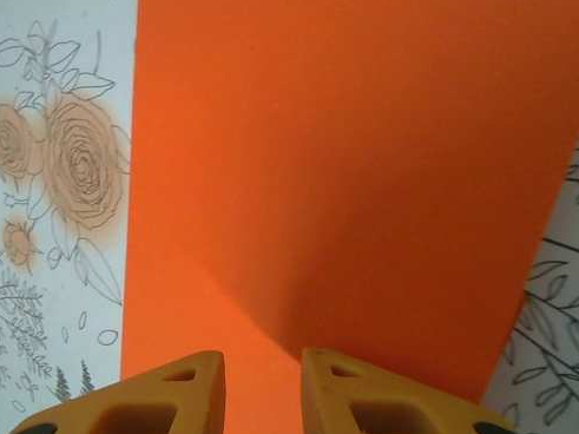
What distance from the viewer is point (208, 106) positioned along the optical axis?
0.349 ft

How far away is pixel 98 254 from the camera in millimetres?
145

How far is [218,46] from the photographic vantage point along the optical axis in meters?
0.101

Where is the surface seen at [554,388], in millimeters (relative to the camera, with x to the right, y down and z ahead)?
(46, 30, 83)

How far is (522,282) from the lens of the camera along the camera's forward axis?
82 millimetres

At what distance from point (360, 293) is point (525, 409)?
35mm

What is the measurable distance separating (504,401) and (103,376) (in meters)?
0.128

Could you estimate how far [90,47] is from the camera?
125 millimetres

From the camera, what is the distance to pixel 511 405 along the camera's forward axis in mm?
88

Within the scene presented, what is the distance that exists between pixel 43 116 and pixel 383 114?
114mm

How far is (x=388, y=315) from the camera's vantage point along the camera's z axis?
9.4 cm

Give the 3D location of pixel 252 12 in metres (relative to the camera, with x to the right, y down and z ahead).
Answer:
(-0.008, -0.043, 0.095)

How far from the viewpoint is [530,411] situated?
8.6 centimetres

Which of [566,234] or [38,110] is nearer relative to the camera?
[566,234]

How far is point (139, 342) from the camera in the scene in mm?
141

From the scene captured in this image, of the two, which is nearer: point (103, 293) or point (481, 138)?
point (481, 138)

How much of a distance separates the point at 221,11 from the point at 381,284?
0.067m

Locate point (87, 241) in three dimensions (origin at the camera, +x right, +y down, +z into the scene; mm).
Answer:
(-65, 8, 146)

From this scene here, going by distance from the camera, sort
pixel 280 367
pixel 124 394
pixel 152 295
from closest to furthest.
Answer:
1. pixel 124 394
2. pixel 280 367
3. pixel 152 295

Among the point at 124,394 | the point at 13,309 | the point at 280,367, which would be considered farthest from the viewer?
the point at 13,309

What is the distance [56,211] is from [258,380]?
0.090 m
